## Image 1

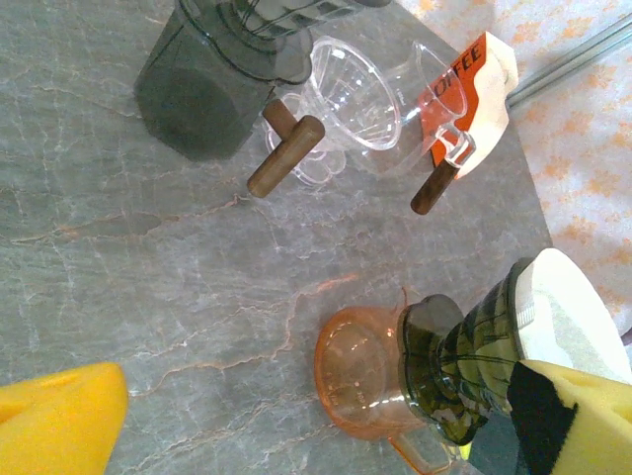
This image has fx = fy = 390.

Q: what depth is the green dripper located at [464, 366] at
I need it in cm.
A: 21.0 centimetres
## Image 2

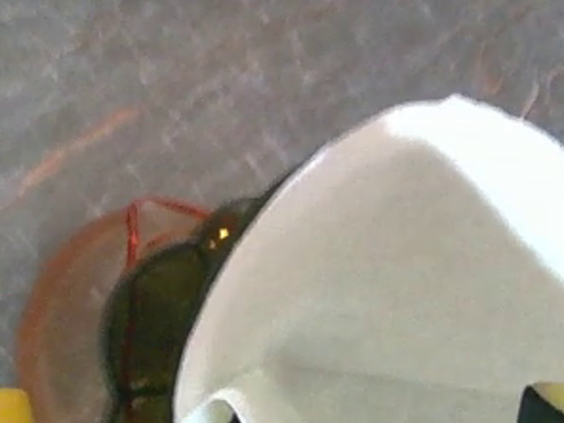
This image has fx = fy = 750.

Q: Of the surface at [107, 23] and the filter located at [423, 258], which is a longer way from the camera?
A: the surface at [107, 23]
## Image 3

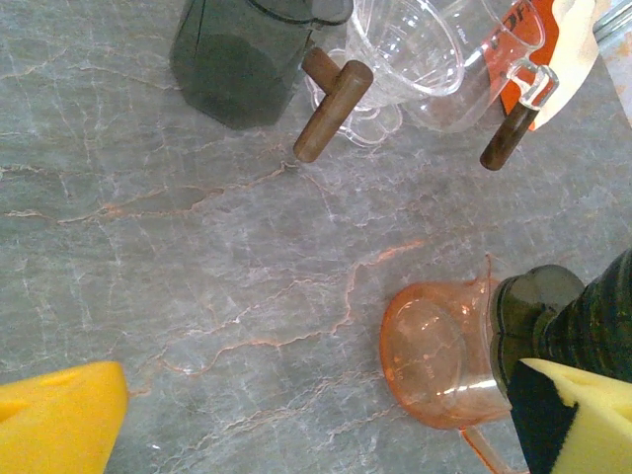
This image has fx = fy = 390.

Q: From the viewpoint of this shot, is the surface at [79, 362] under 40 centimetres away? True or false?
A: true
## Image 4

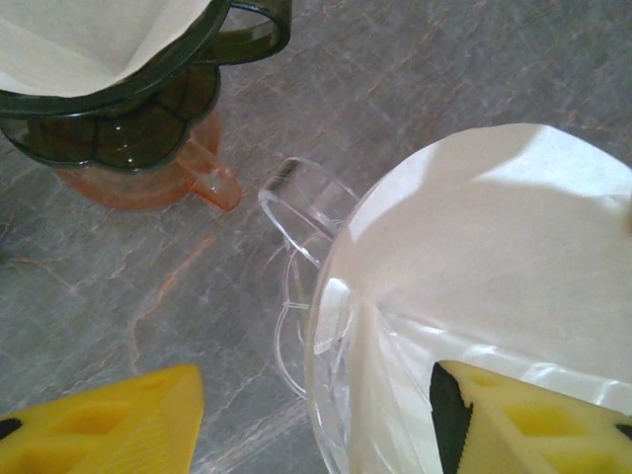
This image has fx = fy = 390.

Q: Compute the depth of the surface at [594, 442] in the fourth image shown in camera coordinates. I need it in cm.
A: 5.8 centimetres
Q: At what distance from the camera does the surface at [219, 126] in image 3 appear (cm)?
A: 27.9 centimetres
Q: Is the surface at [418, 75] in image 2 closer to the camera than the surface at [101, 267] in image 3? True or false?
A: false
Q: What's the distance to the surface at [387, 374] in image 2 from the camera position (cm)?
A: 19.5 centimetres
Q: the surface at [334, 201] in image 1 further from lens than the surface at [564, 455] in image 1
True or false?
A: true
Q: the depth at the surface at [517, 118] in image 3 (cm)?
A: 33.1 centimetres
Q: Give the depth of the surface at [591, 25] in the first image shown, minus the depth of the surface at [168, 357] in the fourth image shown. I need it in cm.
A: 49.1 centimetres
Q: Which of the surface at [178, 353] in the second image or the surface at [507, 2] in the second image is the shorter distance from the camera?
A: the surface at [178, 353] in the second image
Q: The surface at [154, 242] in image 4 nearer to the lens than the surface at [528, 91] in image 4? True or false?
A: true
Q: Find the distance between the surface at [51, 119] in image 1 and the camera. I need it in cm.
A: 24.6 centimetres
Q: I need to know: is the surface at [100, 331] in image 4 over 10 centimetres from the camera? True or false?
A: true
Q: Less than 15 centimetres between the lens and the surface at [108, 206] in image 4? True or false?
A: false
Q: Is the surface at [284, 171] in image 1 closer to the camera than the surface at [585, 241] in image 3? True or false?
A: true
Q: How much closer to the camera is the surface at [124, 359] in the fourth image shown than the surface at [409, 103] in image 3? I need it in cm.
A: 14.9 centimetres
